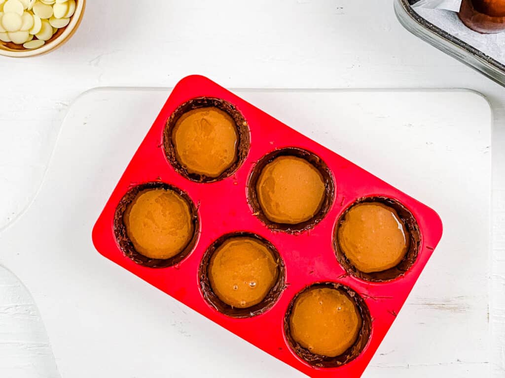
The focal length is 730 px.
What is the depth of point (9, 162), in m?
0.657
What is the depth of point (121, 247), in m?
0.586
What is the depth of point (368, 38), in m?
0.652
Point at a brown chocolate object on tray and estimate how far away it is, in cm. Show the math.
Position in the image: (126, 240)
Endpoints: (123, 197), (181, 260)
Apparent size = √((181 - 123)² + (260 - 197)²) = 86 px
True size ≈ 7.0 cm
Distance from the camera = focal length · true size / apparent size = 730 · 7.0 / 86 = 59.4 cm
